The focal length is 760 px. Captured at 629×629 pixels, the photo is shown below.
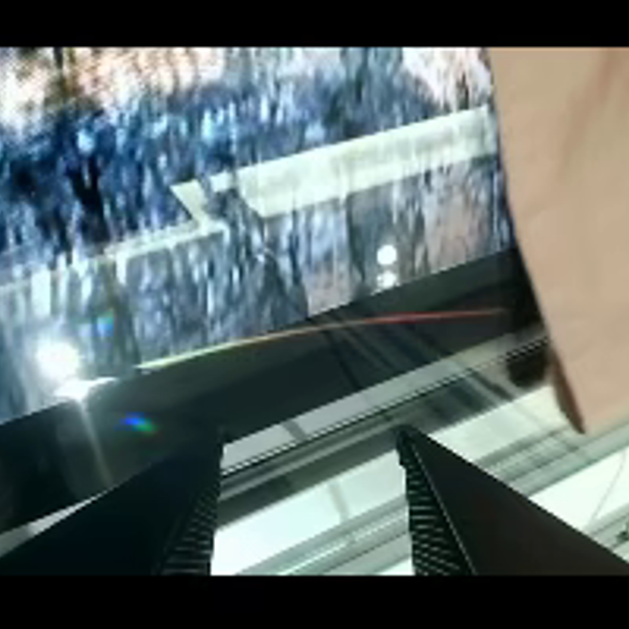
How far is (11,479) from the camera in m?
0.224

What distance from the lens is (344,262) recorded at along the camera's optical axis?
9.70 inches

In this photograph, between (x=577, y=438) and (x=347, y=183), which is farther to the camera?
(x=577, y=438)

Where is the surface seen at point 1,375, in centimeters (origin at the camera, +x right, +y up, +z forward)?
(-8.7, -1.7, 20.8)

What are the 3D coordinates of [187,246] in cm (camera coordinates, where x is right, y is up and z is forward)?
(-3.7, 2.0, 21.8)

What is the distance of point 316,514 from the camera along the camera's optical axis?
29.0 centimetres

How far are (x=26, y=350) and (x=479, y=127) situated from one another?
0.511 ft

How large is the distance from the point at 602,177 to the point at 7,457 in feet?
0.731

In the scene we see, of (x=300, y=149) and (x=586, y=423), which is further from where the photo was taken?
(x=586, y=423)

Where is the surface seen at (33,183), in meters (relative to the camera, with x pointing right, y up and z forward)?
(-0.071, 0.033, 0.190)

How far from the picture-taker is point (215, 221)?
21.8 centimetres

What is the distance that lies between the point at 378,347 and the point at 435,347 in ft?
0.083

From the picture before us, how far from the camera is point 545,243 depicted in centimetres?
27.8

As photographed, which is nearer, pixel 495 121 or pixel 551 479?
pixel 495 121

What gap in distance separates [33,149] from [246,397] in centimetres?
10.7

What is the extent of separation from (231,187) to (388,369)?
97 mm

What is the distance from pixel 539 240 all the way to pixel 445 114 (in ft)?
0.215

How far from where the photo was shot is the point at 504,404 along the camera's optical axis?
0.313 metres

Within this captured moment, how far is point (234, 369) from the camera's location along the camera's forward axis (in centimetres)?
24.5

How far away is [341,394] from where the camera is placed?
0.271m

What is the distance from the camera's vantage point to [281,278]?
238 mm
